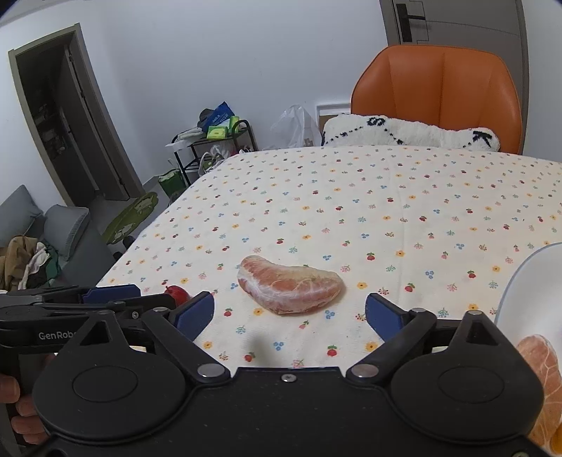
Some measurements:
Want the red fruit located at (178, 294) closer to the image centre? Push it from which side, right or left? left
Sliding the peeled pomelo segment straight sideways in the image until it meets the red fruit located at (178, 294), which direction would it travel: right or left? left
